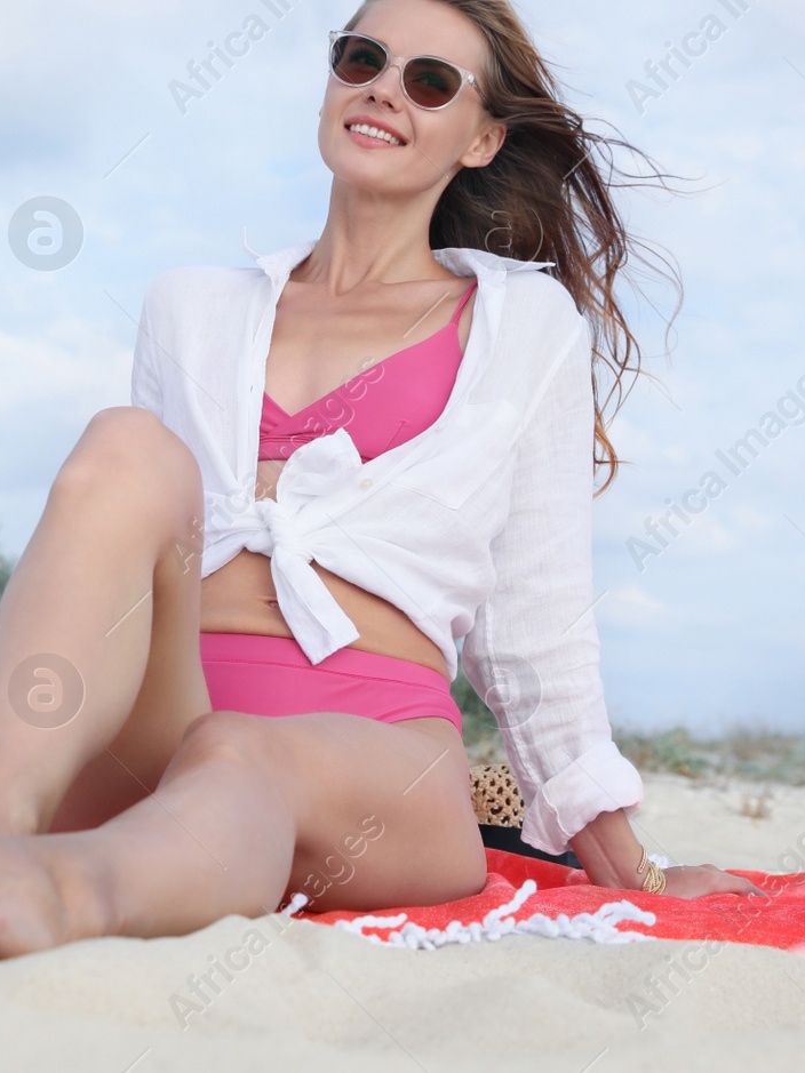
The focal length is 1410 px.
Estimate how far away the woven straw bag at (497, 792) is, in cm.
309.0
